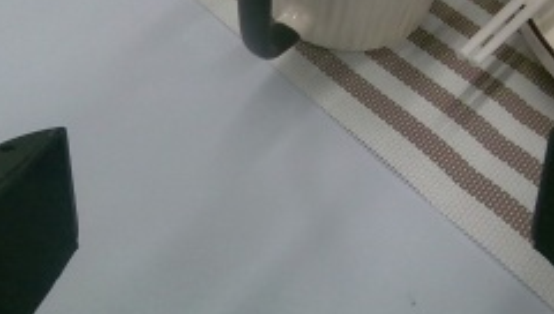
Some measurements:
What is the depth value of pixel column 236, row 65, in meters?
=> 0.23 meters.
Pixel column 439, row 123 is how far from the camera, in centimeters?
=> 22 centimeters.
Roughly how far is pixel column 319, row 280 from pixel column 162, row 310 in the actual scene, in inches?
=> 2 inches.
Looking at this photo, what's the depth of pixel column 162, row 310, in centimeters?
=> 18 centimeters.
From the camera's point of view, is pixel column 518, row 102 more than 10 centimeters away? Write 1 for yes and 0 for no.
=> 1
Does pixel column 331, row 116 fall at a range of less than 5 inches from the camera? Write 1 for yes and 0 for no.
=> 0
